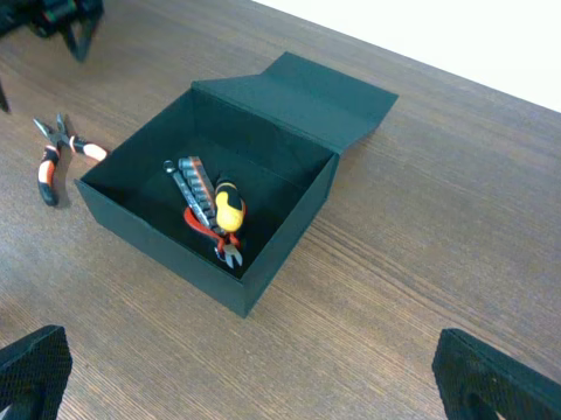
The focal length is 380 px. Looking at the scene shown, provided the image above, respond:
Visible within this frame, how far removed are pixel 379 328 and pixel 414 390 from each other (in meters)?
0.060

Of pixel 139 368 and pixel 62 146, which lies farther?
pixel 62 146

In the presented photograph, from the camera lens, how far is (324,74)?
61.6 cm

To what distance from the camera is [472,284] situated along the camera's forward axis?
0.418m

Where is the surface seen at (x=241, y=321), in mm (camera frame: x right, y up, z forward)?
(-39, -110, 371)

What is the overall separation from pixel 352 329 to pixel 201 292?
154 mm

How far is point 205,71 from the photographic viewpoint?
59.8 centimetres

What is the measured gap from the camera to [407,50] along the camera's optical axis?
662mm

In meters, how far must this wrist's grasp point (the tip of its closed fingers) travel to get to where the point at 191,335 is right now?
0.289

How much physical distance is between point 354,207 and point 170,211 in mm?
220

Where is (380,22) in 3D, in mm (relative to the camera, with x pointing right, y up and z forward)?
(168, 319, 654)

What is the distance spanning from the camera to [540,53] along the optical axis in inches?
22.53

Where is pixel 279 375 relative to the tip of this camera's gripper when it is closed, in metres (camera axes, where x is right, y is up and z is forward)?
(0.006, -0.116, 0.251)

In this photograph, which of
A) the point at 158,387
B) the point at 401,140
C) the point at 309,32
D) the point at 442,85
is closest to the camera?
the point at 158,387

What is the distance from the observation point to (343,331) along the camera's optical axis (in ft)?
1.229

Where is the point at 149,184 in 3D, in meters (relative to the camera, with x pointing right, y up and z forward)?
(-0.162, 0.031, 0.453)

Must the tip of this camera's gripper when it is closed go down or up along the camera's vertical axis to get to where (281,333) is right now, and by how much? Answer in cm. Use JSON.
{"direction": "down", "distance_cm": 8.5}

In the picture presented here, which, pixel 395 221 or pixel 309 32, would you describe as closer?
pixel 395 221

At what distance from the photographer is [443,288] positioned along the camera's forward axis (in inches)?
16.23

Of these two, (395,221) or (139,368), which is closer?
(139,368)

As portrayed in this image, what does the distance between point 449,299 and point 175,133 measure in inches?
14.23

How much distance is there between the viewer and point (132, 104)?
541 mm

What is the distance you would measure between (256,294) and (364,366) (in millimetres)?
119

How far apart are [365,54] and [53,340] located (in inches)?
26.60

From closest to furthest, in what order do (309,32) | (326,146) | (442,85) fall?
1. (326,146)
2. (442,85)
3. (309,32)

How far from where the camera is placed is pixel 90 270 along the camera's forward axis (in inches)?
15.23

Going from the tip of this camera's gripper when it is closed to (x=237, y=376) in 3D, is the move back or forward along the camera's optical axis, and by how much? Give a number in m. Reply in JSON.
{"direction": "forward", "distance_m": 0.247}
